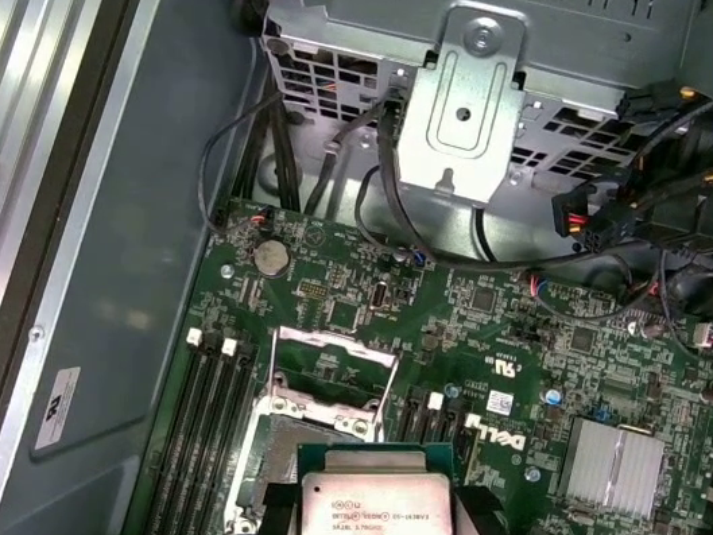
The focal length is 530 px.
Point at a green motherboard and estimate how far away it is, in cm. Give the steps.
Location: (541, 399)
Edge pixels: (172, 369), (706, 503)
Size in the image = √((706 − 172)² + (503 − 369)²) = 551 px
Actual size ≈ 30.2 cm
Depth = focal length × actual size / size in the image = 530 × 30.2 / 551 = 29.0 cm
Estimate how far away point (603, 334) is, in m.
0.296
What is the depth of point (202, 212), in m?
0.283
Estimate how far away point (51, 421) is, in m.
0.198
